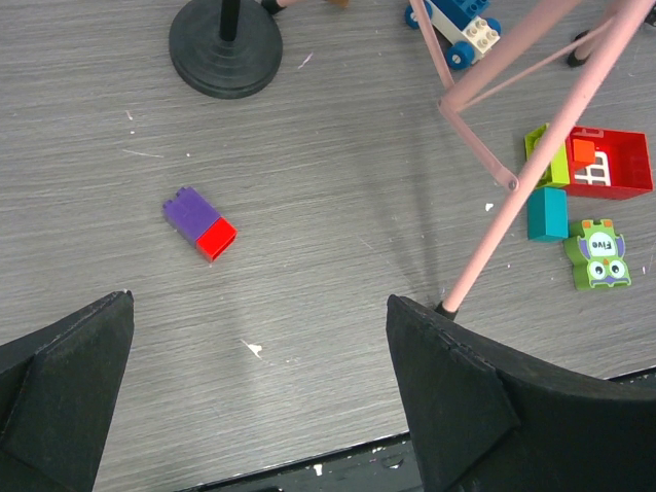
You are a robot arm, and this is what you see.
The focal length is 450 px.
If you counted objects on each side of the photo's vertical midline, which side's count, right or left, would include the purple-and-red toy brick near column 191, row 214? left
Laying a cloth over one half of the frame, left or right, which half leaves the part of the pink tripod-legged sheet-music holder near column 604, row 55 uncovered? left
